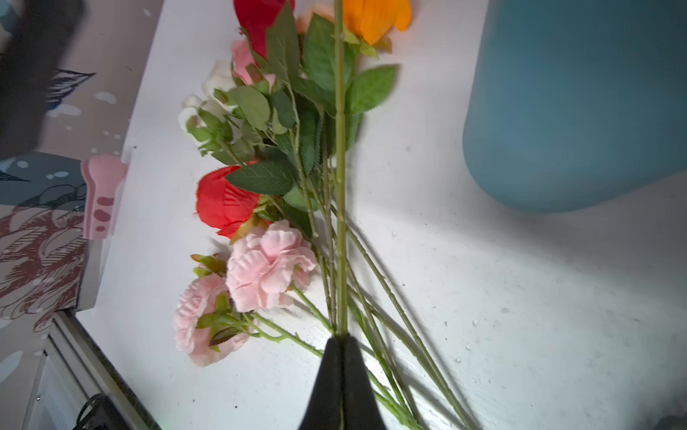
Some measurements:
<question>Scanning the photo bottom row first and moving up, which gets encountered earlier, the teal cylinder vase or the pink peony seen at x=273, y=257?</question>
<answer>the pink peony</answer>
<question>Someone behind the camera has a finger on the red rose seen at x=225, y=205. Should I tell them to slide it left or right to reach the teal cylinder vase?</question>
<answer>right</answer>
<question>If the pink peony is towed to the right on screen, is it being pulled toward the teal cylinder vase?</question>
<answer>yes</answer>
